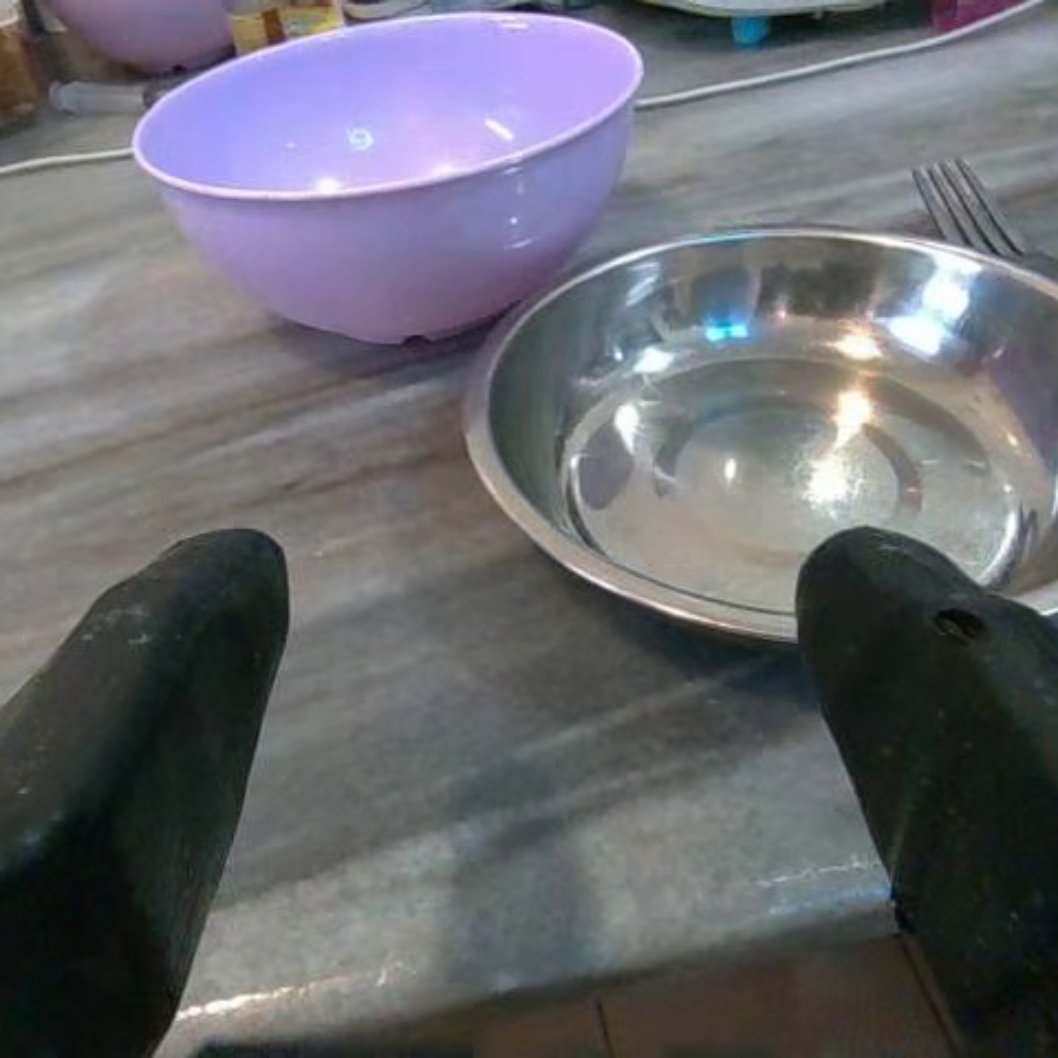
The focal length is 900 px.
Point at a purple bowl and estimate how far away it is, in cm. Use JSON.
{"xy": [389, 155], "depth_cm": 29.6}
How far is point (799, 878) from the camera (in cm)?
14.2
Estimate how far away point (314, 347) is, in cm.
27.0
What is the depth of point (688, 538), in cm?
19.4
